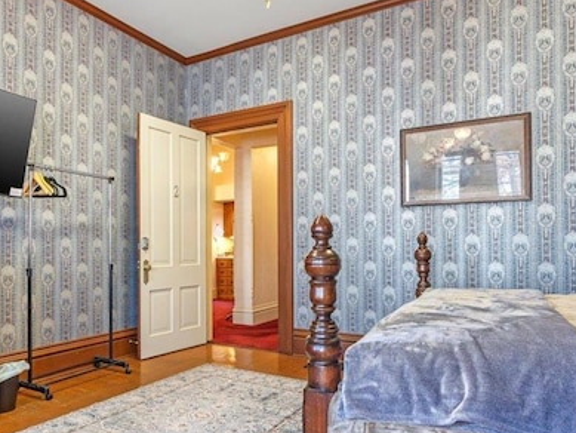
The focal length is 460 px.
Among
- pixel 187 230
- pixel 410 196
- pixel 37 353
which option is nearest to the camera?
pixel 37 353

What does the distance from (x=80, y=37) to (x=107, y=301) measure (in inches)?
88.4

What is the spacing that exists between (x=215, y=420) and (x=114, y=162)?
2540mm

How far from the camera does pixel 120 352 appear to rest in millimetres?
3939

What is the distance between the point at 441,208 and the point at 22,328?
3293 millimetres

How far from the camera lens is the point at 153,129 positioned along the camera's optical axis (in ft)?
13.6

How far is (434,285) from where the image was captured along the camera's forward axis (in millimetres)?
3706

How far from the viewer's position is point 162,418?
248 cm

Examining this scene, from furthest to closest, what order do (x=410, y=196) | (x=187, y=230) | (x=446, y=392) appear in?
(x=187, y=230) > (x=410, y=196) > (x=446, y=392)

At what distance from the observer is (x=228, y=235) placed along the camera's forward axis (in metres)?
10.7

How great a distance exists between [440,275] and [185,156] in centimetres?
259

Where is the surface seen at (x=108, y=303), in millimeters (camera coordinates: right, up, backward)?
(-1586, -768, -3874)

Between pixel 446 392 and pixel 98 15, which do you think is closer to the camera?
pixel 446 392

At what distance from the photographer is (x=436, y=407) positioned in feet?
3.91

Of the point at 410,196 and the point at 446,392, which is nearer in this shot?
the point at 446,392

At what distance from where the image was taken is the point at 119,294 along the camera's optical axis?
4034 mm

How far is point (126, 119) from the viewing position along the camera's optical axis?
4.19 m

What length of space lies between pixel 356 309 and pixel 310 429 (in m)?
2.67

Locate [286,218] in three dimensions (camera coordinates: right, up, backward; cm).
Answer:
(-3, -3, -427)

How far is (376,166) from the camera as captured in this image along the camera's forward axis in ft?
13.0

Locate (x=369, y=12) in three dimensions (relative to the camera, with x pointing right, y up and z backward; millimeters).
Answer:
(668, 1706, -4053)

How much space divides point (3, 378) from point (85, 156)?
6.24 feet

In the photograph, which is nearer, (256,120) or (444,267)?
(444,267)
